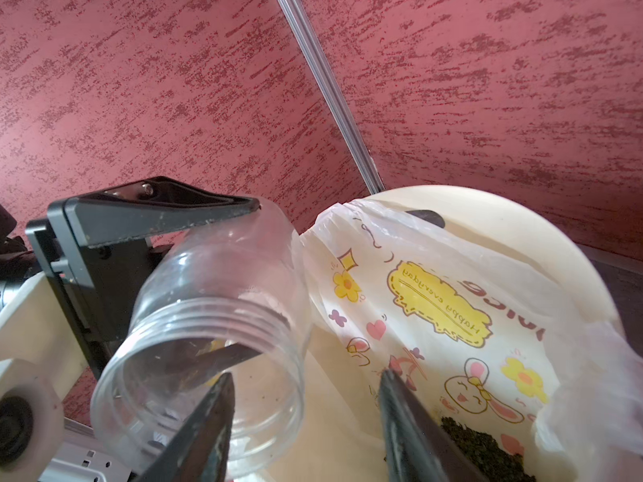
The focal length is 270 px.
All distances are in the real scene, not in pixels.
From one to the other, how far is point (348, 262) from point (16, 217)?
64.5 cm

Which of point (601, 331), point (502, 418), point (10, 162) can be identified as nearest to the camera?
point (601, 331)

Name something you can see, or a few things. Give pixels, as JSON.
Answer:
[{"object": "jar", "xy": [206, 300]}]

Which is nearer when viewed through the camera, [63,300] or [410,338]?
[63,300]

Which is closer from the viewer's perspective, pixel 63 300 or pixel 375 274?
pixel 63 300

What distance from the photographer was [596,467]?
10.6cm

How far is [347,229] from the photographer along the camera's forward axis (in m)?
0.31

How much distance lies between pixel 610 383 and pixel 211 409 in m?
0.15

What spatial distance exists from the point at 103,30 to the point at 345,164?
0.60 m

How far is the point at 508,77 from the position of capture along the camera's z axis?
379mm

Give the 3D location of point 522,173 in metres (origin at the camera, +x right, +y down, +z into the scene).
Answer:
(0.328, -0.104, 0.465)

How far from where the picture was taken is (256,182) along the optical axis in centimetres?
69.0

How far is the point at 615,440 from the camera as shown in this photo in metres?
0.11

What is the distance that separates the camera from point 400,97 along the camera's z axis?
55.5cm

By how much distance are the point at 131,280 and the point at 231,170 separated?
1.817ft

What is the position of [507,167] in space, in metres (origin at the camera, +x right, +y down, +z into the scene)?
(0.314, -0.117, 0.478)

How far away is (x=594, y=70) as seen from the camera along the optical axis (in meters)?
0.31

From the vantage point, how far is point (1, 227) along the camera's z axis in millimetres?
146
